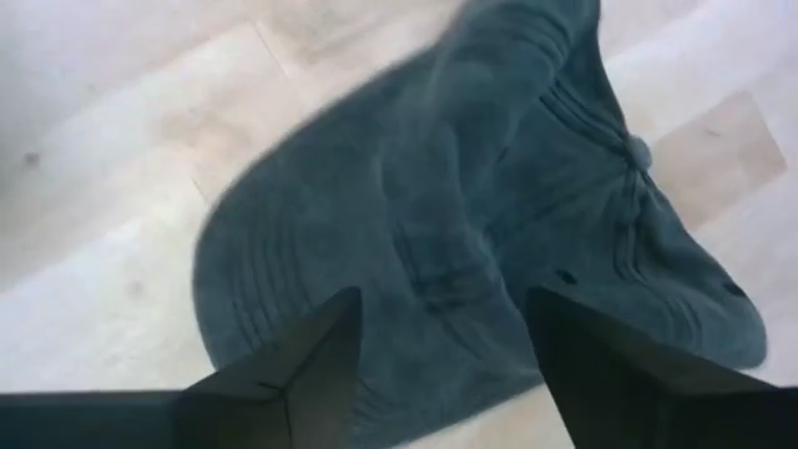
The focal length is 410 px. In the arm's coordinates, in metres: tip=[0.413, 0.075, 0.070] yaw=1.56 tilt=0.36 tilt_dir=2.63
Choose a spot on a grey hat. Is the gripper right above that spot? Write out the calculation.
Grey hat: at (461, 191)
Spot straight below the gripper: (399, 267)
Error right in the image ≈ 0.026 m
Error up in the image ≈ 0.032 m
Image right, in the arm's axes = (cos(yaw), sin(yaw)) = (cos(1.56), sin(1.56)) = (0.011, 1.000)
Image up, in the arm's axes = (-sin(yaw), cos(yaw)) = (-1.000, 0.011)
Move = error right * image right + error up * image up = 0.026 * (0.011, 1.000) + 0.032 * (-1.000, 0.011) = (-0.032, 0.026) m
Goal = tip + move = (0.413, 0.075) + (-0.032, 0.026) = (0.381, 0.101) m
Length of the move = sqrt((-0.032)^2 + 0.026^2) = 0.041 m
Lined up (within 0.02 m)? 0.041 >= 0.02, so no
